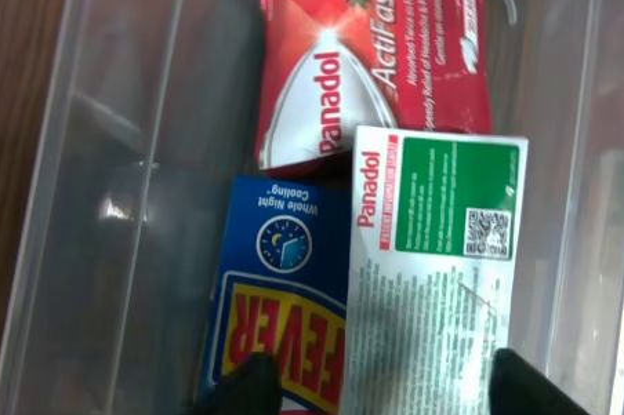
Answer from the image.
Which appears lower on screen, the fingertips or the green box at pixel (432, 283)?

In the image, the fingertips appear lower than the green box at pixel (432, 283).

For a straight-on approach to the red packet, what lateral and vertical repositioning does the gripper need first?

I'd say 0.4 centimeters left and 4.7 centimeters up.

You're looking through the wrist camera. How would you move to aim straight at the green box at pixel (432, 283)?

Move 1.7 centimeters right and 0.1 centimeters up to align with the green box at pixel (432, 283).

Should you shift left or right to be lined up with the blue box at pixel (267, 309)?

From what I can see, left.

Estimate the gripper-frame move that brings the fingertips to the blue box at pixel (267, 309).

The hand-frame displacement from the fingertips to the blue box at pixel (267, 309) is 3.7 centimeters left, 2.9 centimeters down and 5.9 centimeters forward.

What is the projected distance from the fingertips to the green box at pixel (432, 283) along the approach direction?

About 3.2 centimeters along the axis.

